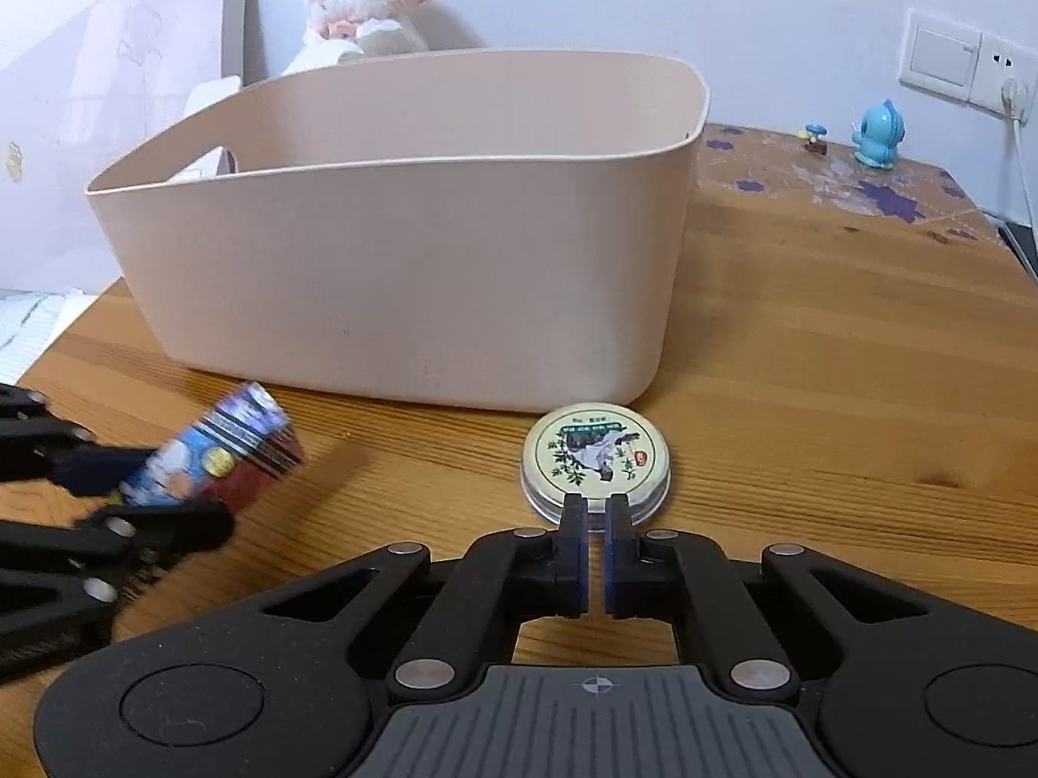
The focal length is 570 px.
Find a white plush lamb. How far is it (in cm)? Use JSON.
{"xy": [365, 7], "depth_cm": 44.6}
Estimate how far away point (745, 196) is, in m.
0.418
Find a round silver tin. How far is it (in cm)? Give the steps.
Position in the image: (595, 460)
Edges: (520, 463), (670, 463)
Size in pixels = 670 - 520 = 150 px
Physical size ≈ 4.9 cm
Depth = focal length * physical size / size in pixels = 570 * 4.9 / 150 = 18.6 cm
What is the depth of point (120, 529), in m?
0.117
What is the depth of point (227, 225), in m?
0.167
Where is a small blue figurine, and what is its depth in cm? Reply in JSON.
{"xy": [876, 137], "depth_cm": 48.0}
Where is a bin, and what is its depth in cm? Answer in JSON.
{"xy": [418, 270], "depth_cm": 17.8}
